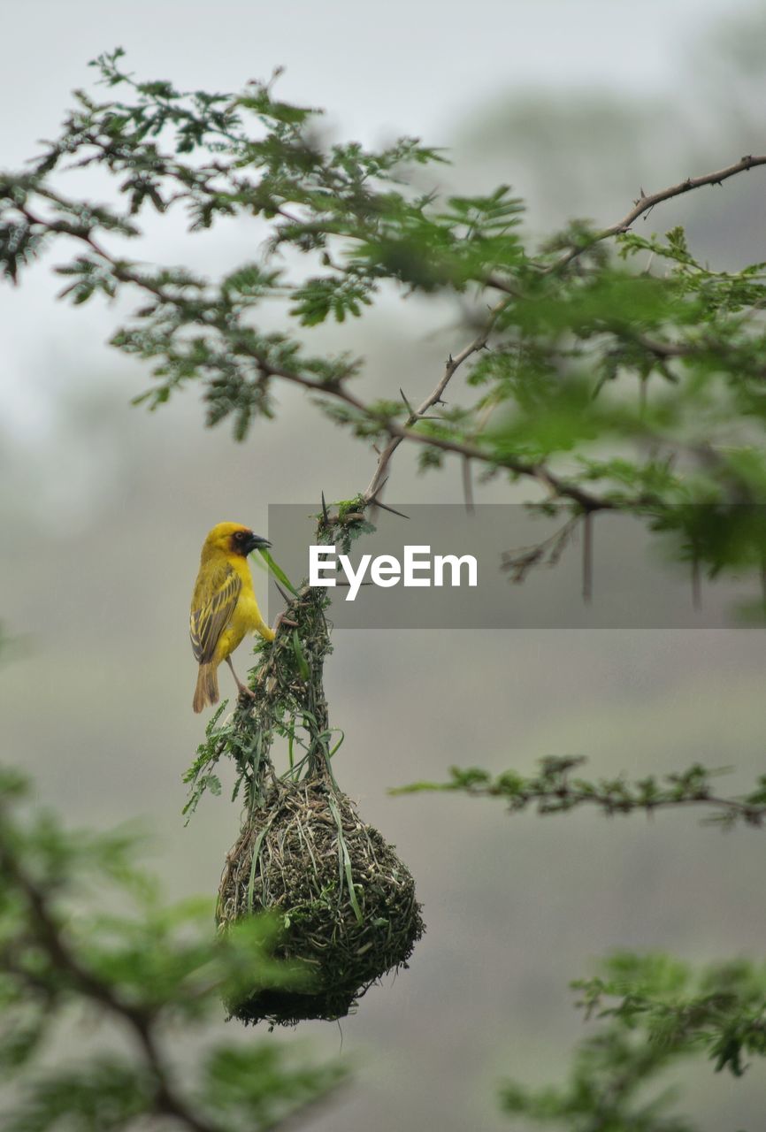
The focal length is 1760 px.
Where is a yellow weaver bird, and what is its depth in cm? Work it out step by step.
Pixel: (223, 607)
Endpoints: (198, 711), (234, 523)
Size in pixels = sqrt((234 - 198)^2 + (711 - 523)^2) = 191 px
True size: about 13.6 cm
Depth = focal length * true size / size in pixels = 1760 * 13.6 / 191 = 125.3 cm
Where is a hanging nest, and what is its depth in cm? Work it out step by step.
Pixel: (306, 836)
Endpoints: (295, 594), (340, 1015)
Size in pixels = sqrt((340 - 295)^2 + (1015 - 594)^2) = 423 px
True size: about 26.1 cm
Depth = focal length * true size / size in pixels = 1760 * 26.1 / 423 = 108.6 cm
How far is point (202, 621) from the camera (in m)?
1.25
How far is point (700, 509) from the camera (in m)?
0.78
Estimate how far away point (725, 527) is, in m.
0.77
